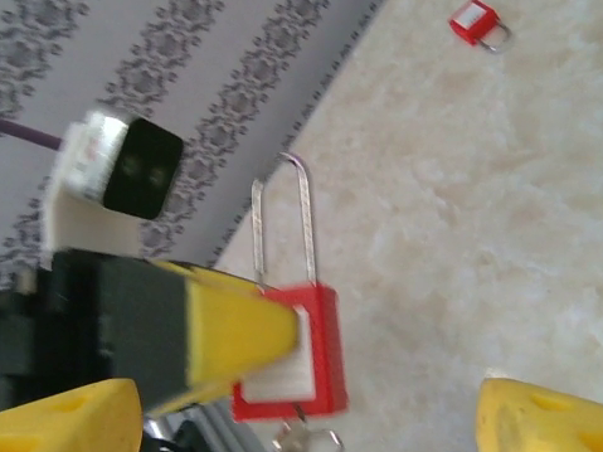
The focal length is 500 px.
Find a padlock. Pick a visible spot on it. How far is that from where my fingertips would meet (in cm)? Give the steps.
Where the fingertips would meet: at (308, 403), depth ≈ 9.3 cm
Padlock: at (476, 19), depth ≈ 54.0 cm
Forward = object depth − fingertip depth = 54.0 − 9.3 = 44.7 cm
Right of the fingertips ≈ 18.8 cm
Down from the fingertips ≈ -25.2 cm
Distance = √(forward² + right² + down²) = √(44.7² + 18.8² + (-25.2)²) = 54.6 cm
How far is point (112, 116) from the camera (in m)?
0.20
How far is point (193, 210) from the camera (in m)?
0.75
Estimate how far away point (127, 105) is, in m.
0.66
